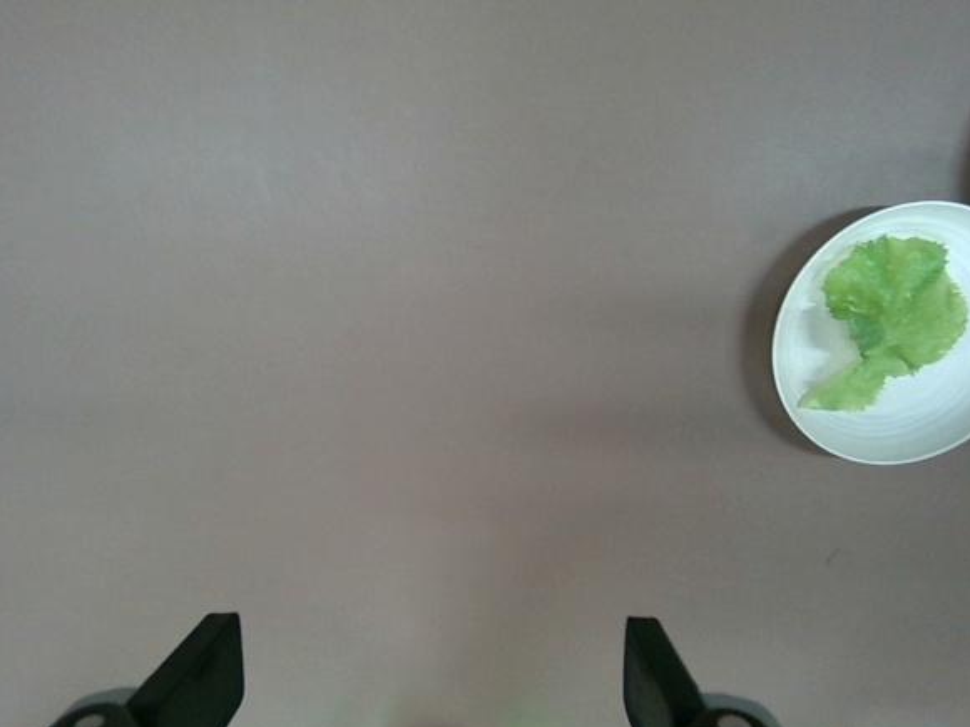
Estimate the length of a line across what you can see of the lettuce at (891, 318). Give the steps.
Real span: about 13.9 cm
Edge pixels: (875, 400), (908, 239)
Span in pixels = sqrt((908 - 875)^2 + (400 - 239)^2) = 164 px
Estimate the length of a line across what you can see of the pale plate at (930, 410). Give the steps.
Real span: about 22.3 cm
Edge pixels: (888, 209), (888, 463)
Span in pixels = 463 - 209 = 254 px
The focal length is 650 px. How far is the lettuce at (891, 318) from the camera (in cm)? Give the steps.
Depth = focal length * real span / span in pixels = 650 * 13.9 / 164 = 55.1 cm
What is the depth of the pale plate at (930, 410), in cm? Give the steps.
Depth = focal length * real span / span in pixels = 650 * 22.3 / 254 = 57.1 cm
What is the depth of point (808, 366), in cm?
57.6
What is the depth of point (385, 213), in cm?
55.3
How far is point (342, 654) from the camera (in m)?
0.679
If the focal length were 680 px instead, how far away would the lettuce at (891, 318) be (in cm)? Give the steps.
Depth = focal length * real span / span in pixels = 680 * 13.9 / 164 = 57.6 cm
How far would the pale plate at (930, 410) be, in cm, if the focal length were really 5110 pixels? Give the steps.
Depth = focal length * real span / span in pixels = 5110 * 22.3 / 254 = 448.6 cm
